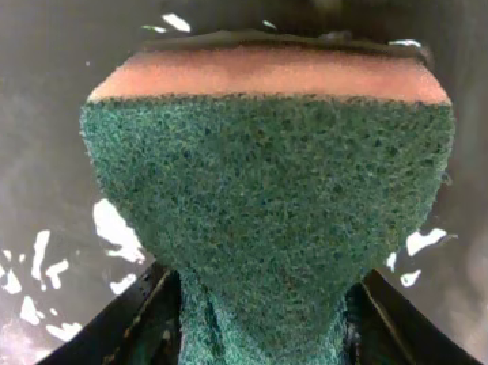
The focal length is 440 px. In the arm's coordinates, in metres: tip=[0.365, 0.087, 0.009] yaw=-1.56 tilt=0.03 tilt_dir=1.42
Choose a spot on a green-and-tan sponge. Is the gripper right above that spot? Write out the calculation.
Green-and-tan sponge: pixel (271, 189)
Spot straight below the gripper: (258, 280)
Error right in the picture: about 0.002 m
Error up in the picture: about 0.033 m
Picture right, in the arm's axes = (cos(yaw), sin(yaw)) = (cos(-1.56), sin(-1.56)) = (0.011, -1.000)
Picture up, in the arm's axes = (-sin(yaw), cos(yaw)) = (1.000, 0.011)
Move = error right * picture right + error up * picture up = 0.002 * (0.011, -1.000) + 0.033 * (1.000, 0.011) = (0.033, -0.002) m
Target = tip + move = (0.365, 0.087) + (0.033, -0.002) = (0.398, 0.085) m
Distance to move = sqrt(0.033^2 + (-0.002)^2) = 0.033 m
Lined up (within 0.02 m)? 0.033 >= 0.02, so no
